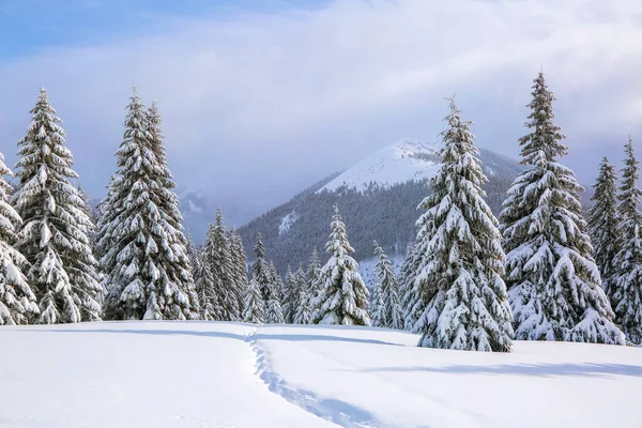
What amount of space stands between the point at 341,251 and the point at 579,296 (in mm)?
15537

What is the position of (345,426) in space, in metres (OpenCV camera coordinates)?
(0.41, 3.65, 7.31)

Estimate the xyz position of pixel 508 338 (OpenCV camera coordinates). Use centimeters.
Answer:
(735, 488, 1666)

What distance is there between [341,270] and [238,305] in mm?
22568

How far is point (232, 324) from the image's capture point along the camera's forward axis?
2386 cm

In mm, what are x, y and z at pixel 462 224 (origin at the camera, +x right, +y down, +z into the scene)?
(5718, 410, 17172)

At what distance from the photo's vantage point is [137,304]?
25.1m

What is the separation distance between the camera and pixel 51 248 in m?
22.3

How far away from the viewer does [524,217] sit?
72.6ft

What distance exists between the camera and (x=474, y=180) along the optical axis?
18.2 metres

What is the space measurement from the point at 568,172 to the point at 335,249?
1598cm

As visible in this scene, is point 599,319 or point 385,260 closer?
point 599,319

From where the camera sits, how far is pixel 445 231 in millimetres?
17500

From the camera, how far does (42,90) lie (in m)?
23.1

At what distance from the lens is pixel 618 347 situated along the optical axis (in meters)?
18.4

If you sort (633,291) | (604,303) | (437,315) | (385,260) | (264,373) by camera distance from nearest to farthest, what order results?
(264,373)
(437,315)
(604,303)
(633,291)
(385,260)

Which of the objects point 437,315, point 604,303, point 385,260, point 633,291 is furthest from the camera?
point 385,260

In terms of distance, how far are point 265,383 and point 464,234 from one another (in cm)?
1059

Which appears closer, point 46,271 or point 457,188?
point 457,188

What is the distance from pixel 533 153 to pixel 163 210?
69.9 feet

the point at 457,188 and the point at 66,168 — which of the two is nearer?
the point at 457,188

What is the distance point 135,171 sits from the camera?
25141mm

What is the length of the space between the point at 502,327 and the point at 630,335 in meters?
16.6
